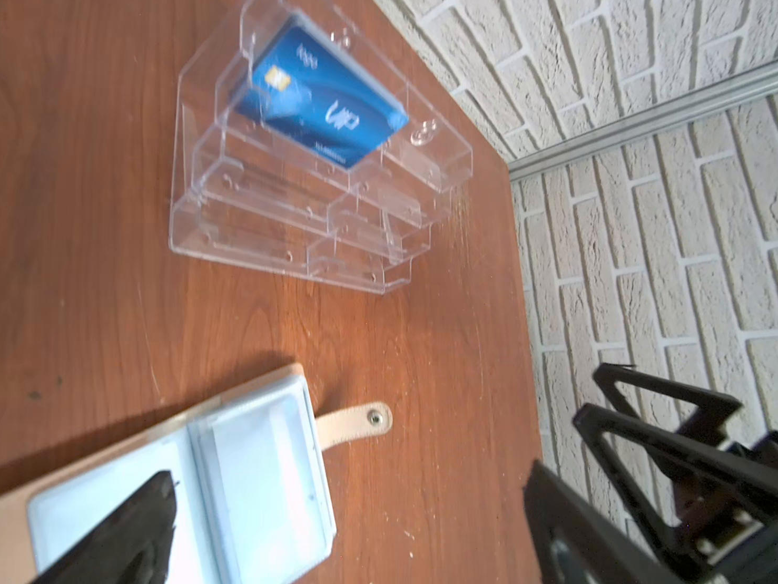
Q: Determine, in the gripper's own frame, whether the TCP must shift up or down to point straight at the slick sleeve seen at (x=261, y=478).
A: Down
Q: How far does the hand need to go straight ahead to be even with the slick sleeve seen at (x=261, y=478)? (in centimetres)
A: Around 6.4 cm
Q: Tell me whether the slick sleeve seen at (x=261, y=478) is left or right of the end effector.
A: Left
